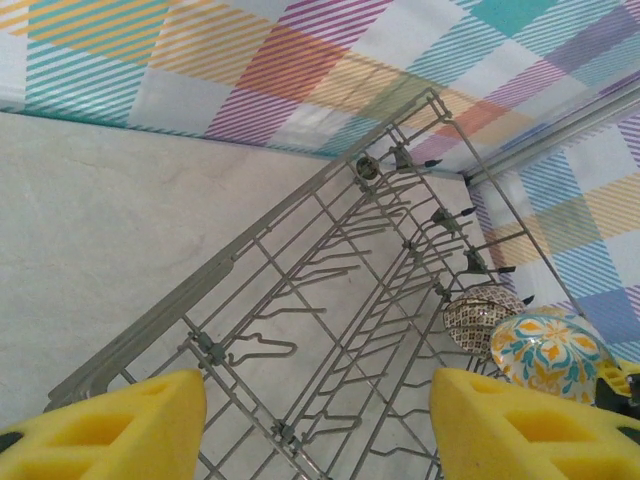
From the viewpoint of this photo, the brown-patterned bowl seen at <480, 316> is 0.482 m away.
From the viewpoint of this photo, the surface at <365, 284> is 0.530 m away.
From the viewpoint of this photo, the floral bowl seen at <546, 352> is 0.381 m away.
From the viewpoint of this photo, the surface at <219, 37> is 0.344 m away.
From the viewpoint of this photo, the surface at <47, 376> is 0.297 m away.
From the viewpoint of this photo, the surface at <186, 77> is 0.378 m away.
